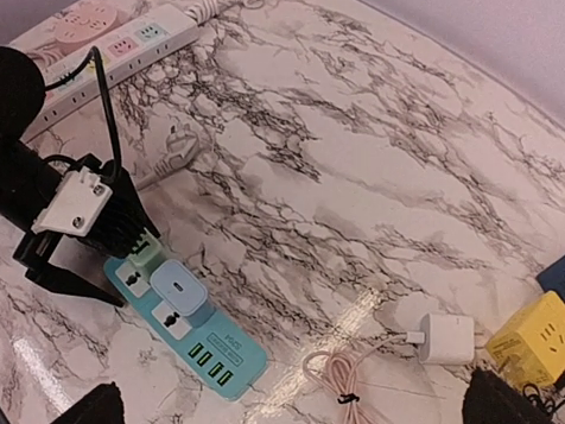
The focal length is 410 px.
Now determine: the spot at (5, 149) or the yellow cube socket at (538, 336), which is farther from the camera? The yellow cube socket at (538, 336) is more distant.
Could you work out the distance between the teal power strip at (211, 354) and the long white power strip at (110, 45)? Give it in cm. Just about 40.9 cm.
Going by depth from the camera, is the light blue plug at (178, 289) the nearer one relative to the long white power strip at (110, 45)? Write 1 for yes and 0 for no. 1
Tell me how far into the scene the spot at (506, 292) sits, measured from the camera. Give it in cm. 36.0 cm.
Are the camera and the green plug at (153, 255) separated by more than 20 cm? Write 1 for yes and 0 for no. 1
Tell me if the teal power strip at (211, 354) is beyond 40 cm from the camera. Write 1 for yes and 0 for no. 0
